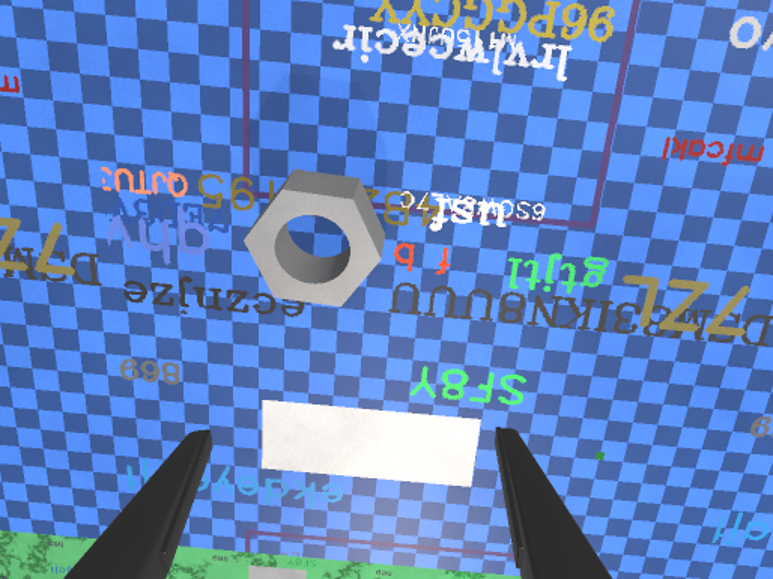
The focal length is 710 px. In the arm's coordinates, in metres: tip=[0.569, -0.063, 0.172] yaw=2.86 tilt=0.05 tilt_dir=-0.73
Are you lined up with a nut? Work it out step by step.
Nut: at (303, 266)
Going straight down, the gripper lands at: (389, 222)
Error right in the picture ~ -0.029 m
Error up in the picture ~ -0.012 m
Picture right, in the arm's axes = (cos(yaw), sin(yaw)) = (cos(2.86), sin(2.86)) = (-0.961, 0.278)
Picture up, in the arm's axes = (-sin(yaw), cos(yaw)) = (-0.278, -0.961)
Move = error right * picture right + error up * picture up = -0.029 * (-0.961, 0.278) + (-0.012) * (-0.278, -0.961) = (0.031, 0.003) m
Target = tip + move = (0.569, -0.063) + (0.031, 0.003) = (0.600, -0.060) m
Distance to move = sqrt(0.031**2 + 0.003**2) = 0.031 m
Lined up (within 0.02 m)? 0.031 >= 0.02, so no
